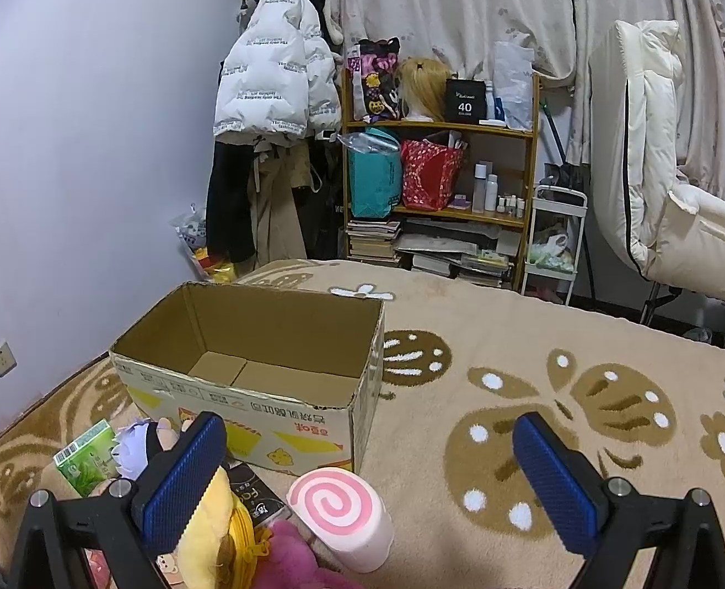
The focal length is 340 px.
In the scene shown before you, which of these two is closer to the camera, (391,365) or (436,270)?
(391,365)

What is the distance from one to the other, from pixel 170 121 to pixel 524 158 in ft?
4.659

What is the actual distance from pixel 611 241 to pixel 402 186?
0.752 metres

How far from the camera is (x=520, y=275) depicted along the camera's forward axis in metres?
1.153

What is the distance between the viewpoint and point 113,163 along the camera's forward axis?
0.904 m

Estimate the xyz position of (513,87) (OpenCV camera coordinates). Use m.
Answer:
(0.504, -0.712, 0.919)

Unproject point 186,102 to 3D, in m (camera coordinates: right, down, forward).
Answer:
(-0.720, -0.799, 1.098)

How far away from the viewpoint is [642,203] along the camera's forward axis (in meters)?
0.608

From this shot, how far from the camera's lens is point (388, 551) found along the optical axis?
0.652ft

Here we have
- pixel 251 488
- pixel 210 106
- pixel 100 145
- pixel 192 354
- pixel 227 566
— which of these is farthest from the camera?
pixel 210 106

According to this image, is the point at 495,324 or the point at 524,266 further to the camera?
the point at 524,266

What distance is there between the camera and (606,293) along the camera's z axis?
49.12 inches

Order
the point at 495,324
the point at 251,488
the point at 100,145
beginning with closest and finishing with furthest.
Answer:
1. the point at 251,488
2. the point at 495,324
3. the point at 100,145

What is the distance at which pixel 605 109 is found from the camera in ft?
2.343

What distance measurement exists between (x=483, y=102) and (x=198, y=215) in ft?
3.773

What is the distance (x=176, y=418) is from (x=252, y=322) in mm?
144

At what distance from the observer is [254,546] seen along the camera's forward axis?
0.157 m

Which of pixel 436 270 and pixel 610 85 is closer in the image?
pixel 610 85

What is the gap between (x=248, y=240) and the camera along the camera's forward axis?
124.9 centimetres

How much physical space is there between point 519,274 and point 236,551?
47.97 inches

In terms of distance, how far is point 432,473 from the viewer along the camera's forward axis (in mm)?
276

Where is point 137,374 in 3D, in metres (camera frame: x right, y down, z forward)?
(-0.204, 0.068, 0.253)

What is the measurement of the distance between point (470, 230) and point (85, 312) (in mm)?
1464
